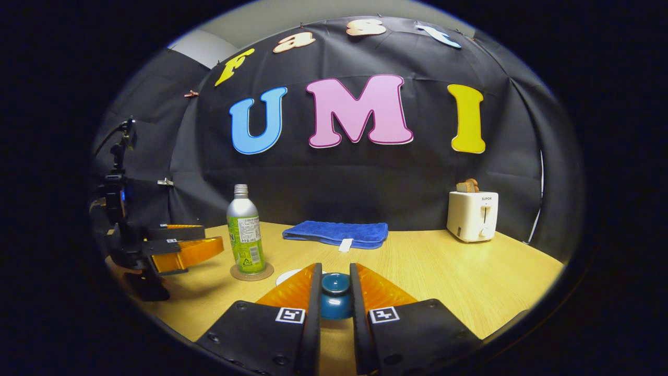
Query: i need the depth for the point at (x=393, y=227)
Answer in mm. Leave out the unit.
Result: 587
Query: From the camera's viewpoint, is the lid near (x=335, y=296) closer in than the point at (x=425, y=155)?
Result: yes
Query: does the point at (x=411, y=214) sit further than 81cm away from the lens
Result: no
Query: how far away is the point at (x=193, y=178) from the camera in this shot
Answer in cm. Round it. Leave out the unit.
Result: 78
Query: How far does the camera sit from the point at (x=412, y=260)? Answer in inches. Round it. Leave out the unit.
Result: 13
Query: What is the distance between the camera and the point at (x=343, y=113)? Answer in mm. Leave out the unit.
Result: 525
